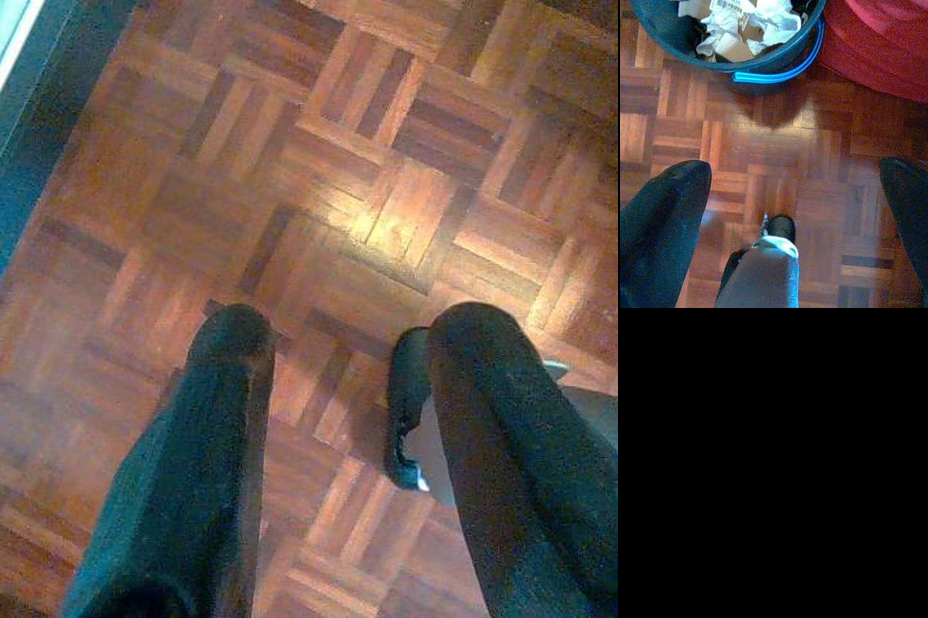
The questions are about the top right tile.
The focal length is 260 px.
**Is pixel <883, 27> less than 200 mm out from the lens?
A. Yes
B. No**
B.

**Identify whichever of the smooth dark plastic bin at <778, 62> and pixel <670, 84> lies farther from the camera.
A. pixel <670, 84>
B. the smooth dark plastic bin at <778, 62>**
A.

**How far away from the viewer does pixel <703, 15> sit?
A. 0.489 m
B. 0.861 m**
A.

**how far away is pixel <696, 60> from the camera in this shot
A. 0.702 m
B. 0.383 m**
B.

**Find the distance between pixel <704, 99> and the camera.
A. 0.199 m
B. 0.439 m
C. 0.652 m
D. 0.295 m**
C.

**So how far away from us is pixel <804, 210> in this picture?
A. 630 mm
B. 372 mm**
A.

